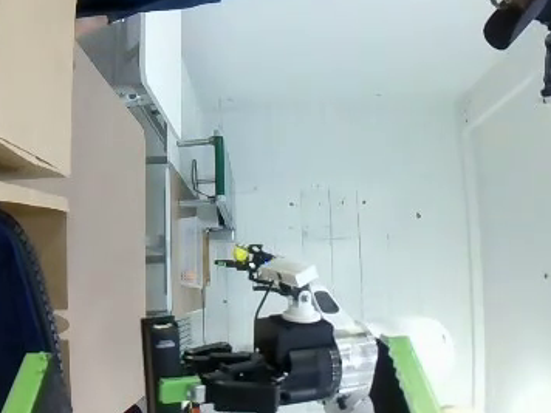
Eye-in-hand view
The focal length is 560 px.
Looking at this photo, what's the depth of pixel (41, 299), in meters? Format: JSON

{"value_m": 0.39}

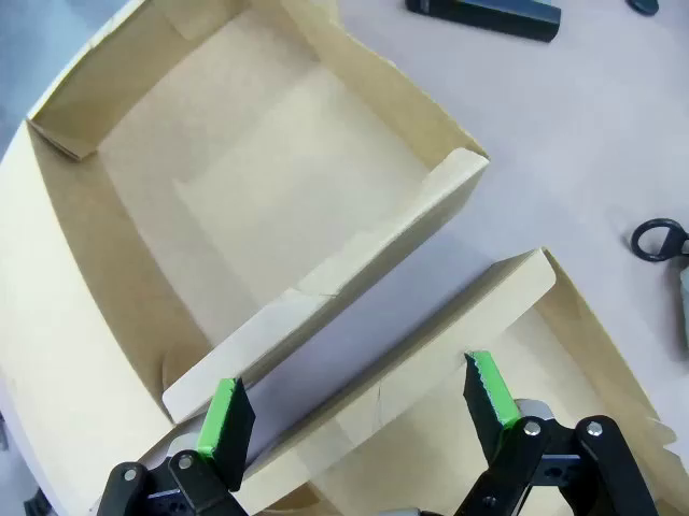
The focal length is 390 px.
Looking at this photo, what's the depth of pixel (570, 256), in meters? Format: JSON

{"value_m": 0.23}

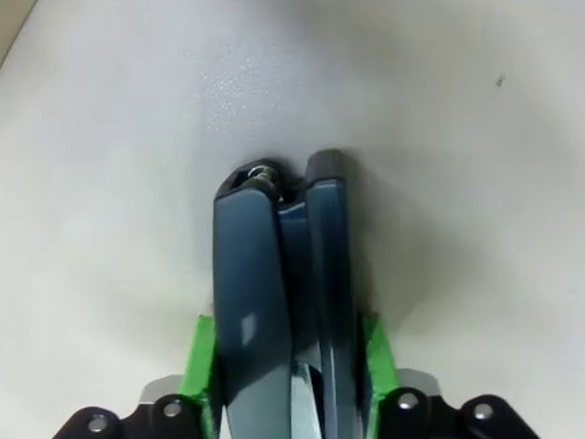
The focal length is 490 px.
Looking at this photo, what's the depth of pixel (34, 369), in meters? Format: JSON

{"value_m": 0.17}

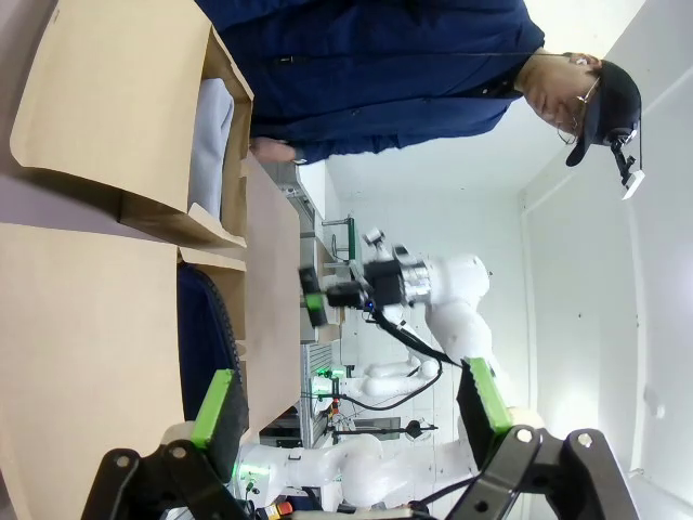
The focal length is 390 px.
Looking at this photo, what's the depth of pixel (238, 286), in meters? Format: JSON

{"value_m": 0.51}

